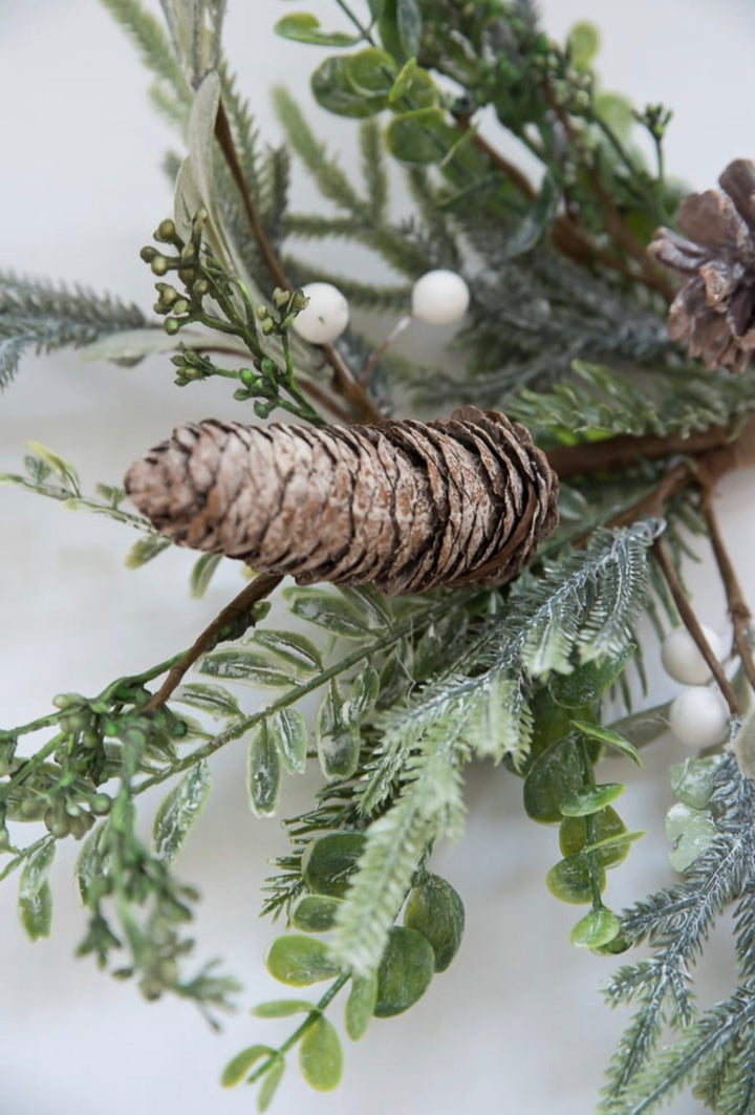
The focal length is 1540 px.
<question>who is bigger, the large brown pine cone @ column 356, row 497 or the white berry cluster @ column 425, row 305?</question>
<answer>large brown pine cone</answer>
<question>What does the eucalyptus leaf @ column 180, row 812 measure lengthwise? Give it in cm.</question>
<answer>2</answer>
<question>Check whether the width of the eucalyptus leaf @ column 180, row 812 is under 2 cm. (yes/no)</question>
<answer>Yes</answer>
